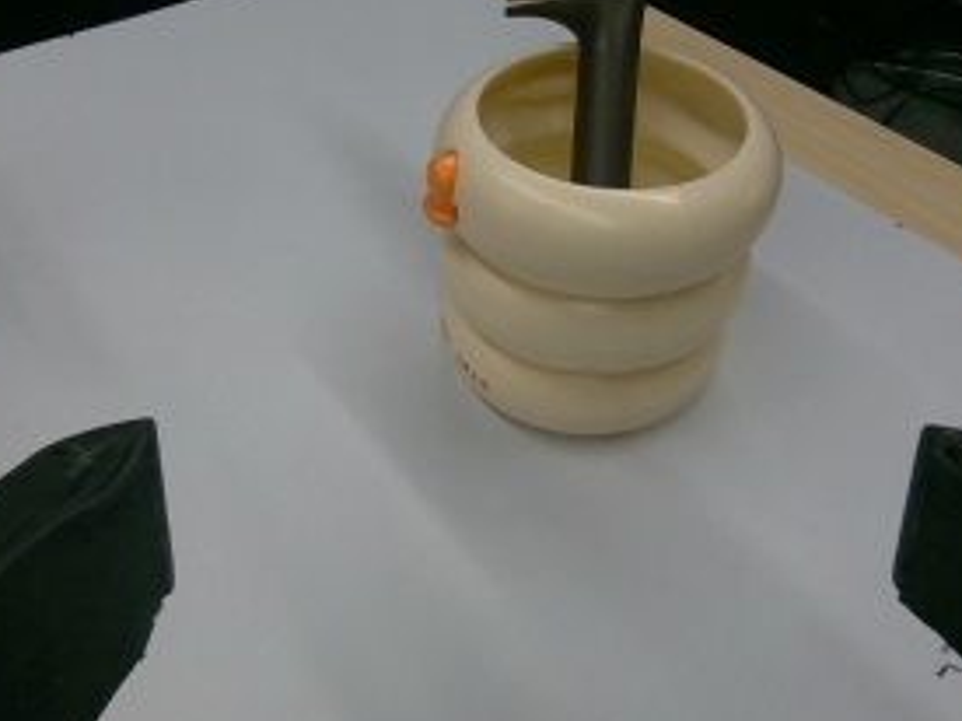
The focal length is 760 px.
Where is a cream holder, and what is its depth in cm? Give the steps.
Pixel: (596, 274)
Edges: (429, 182), (741, 286)
Span in pixels = sqrt((741 - 429)**2 + (286 - 182)**2) = 329 px
True span ~ 9.6 cm
Distance = focal length * true span / span in pixels = 760 * 9.6 / 329 = 22.2 cm
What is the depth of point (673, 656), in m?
0.219
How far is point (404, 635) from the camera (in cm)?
22.4
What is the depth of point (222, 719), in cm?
21.0
